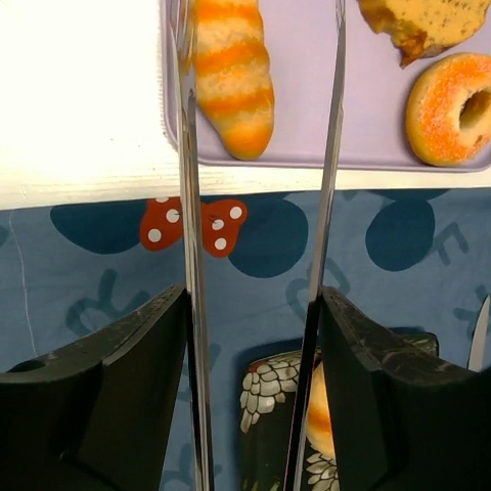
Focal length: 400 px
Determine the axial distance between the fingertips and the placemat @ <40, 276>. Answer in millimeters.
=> 83 mm
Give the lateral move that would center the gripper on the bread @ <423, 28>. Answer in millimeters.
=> Right by 124 mm
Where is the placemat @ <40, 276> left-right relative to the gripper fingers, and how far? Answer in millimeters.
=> Left by 158 mm
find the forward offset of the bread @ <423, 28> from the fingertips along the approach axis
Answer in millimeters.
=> 245 mm
